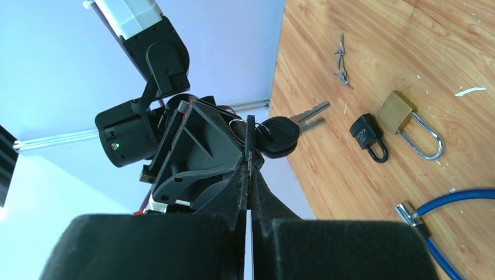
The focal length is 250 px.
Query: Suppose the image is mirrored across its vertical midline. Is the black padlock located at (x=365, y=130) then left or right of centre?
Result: Left.
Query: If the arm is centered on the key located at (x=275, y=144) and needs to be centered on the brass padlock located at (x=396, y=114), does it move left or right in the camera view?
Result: Right.
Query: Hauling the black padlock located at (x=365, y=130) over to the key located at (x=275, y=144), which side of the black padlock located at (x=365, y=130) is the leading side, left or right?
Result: Left.
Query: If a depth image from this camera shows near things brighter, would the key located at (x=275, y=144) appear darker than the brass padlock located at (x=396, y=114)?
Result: No.
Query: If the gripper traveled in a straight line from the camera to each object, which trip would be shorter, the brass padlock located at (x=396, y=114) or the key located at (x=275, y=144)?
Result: The key.
